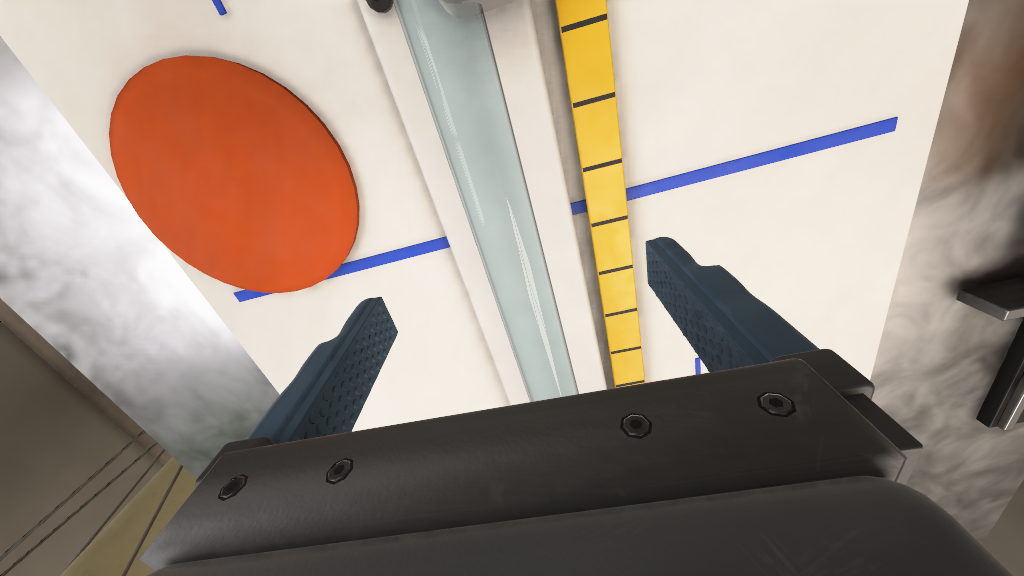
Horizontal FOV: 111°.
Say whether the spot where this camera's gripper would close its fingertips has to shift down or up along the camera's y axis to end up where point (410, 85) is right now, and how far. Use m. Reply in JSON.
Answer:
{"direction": "up", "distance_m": 0.132}

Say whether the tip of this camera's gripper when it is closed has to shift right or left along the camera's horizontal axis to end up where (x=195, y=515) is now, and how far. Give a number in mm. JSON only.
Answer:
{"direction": "left", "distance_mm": 54}

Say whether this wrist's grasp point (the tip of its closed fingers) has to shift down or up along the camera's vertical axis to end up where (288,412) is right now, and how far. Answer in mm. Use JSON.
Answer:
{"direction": "down", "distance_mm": 34}

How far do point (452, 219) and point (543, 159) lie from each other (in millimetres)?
81

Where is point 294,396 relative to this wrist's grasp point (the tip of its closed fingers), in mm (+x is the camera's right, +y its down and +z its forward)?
(-64, 31, -48)

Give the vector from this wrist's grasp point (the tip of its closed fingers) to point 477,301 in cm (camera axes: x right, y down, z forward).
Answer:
(-3.0, 1.1, 15.7)

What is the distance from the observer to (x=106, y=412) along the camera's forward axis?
58.75 inches

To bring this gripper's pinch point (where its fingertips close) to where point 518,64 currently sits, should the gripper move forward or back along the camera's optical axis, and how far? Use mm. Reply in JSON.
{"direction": "forward", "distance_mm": 75}

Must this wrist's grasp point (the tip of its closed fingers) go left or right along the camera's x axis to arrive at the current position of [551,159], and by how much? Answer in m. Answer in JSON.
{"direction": "right", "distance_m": 0.028}

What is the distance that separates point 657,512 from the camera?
4.5 centimetres

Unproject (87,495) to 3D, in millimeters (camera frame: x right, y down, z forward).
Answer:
(-1641, 802, 1389)

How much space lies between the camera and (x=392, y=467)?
0.197 ft

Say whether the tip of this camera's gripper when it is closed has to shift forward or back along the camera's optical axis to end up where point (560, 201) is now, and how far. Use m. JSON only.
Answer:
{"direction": "forward", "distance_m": 0.116}

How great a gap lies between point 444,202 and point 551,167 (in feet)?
0.271

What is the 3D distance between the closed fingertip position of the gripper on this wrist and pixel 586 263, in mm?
169

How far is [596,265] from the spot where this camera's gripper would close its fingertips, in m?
0.162

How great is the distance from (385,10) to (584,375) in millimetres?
318

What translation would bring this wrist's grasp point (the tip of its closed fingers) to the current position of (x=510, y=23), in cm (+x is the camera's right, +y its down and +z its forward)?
(-0.1, -16.1, 6.5)

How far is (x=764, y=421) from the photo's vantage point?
0.052 metres

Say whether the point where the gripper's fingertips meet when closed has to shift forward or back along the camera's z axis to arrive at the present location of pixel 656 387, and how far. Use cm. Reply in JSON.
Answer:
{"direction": "back", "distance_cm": 9.1}
